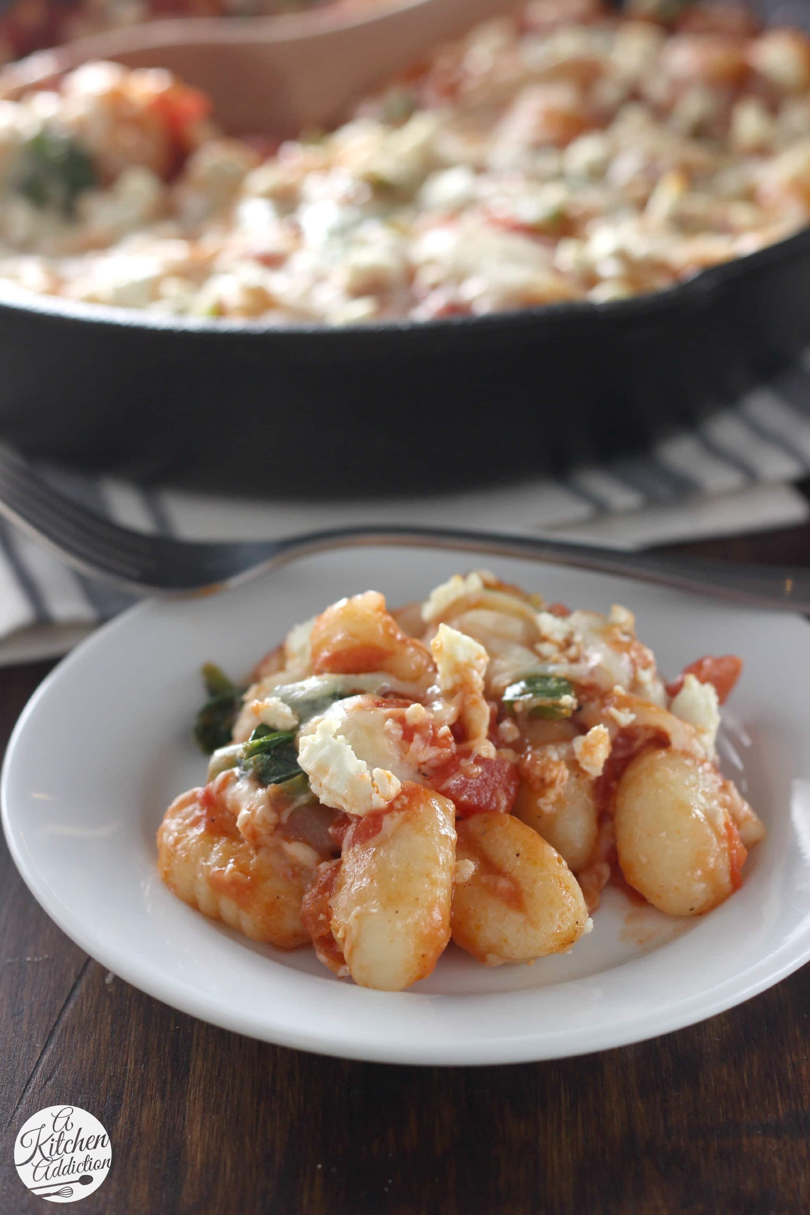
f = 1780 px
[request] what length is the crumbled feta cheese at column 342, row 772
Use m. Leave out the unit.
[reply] 0.019
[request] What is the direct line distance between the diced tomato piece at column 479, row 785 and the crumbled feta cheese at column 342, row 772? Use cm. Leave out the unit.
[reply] 2.8
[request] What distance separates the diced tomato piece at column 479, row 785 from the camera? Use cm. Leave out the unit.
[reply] 31.8
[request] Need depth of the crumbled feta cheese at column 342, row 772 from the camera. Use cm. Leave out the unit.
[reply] 30.4
